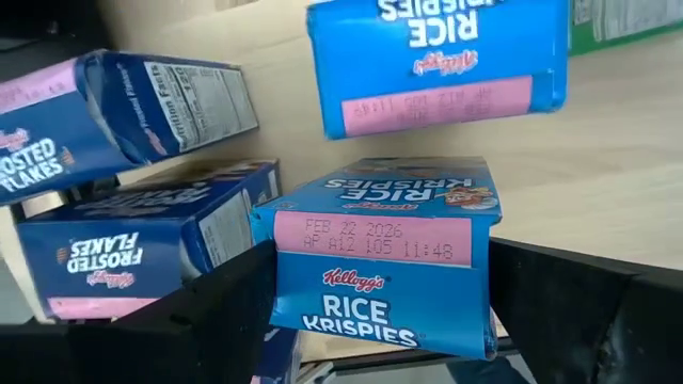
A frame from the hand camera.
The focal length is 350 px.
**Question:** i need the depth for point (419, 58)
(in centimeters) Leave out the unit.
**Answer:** 10.0

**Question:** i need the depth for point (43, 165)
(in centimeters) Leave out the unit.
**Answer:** 11.8

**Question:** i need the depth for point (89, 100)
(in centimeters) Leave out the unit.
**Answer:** 11.0

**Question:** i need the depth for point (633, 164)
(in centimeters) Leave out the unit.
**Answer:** 22.5

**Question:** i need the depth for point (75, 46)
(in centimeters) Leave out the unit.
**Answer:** 24.5

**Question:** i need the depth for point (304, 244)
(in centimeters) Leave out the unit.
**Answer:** 10.2

